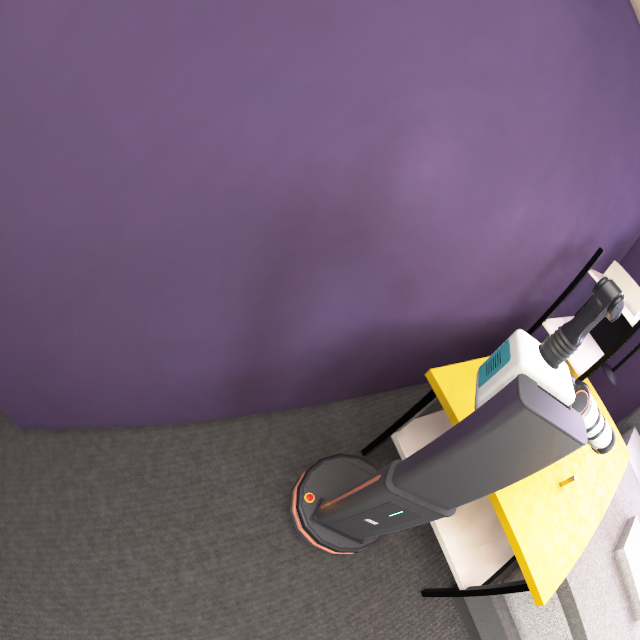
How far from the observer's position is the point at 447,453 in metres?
0.583

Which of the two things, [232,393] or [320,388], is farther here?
[320,388]

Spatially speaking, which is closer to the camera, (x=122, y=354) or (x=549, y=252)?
(x=122, y=354)

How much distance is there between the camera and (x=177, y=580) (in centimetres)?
94.5

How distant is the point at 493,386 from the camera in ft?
1.900

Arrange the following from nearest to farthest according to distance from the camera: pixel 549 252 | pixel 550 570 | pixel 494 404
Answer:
pixel 494 404 → pixel 550 570 → pixel 549 252

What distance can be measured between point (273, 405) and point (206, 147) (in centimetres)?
137.6

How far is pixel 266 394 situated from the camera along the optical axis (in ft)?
5.035

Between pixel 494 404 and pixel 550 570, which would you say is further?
pixel 550 570

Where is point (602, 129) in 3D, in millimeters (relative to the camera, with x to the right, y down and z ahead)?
(1280, -863, 804)

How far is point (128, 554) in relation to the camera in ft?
3.077

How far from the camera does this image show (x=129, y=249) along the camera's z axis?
0.691 metres

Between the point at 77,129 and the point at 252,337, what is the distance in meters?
0.892

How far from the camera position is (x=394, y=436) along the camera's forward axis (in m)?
1.465

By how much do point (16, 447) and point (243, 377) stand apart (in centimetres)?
136.7

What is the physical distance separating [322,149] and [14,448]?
6.436 feet

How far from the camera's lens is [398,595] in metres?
1.151

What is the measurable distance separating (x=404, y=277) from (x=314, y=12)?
949mm

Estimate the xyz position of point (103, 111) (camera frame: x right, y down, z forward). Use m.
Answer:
(-0.434, -0.418, 0.420)

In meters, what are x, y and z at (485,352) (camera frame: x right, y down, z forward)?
(1.349, 0.265, 2.294)

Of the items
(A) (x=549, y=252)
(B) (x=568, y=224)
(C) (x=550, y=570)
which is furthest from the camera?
(A) (x=549, y=252)

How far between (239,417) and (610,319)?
167.4 cm

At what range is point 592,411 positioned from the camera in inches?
21.66
